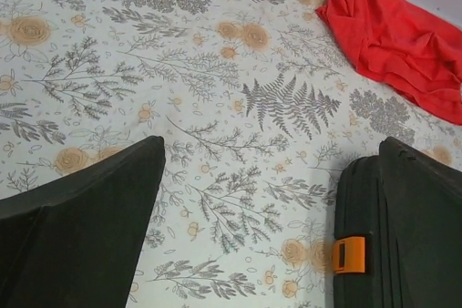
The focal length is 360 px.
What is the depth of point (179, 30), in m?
0.47
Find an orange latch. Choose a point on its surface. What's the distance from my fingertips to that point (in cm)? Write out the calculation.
Where the fingertips would meet: at (270, 146), depth: about 14.9 cm
Orange latch: at (348, 256), depth: about 38.5 cm
Forward = object depth - fingertip depth = 38.5 - 14.9 = 23.6 cm
Right of the fingertips: about 7.9 cm
Down from the fingertips: about 15.0 cm
Total distance = sqrt(forward^2 + right^2 + down^2) = sqrt(23.6^2 + 7.9^2 + 15.0^2) = 29.1 cm
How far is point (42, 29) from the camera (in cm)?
39.7
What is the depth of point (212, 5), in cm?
51.6
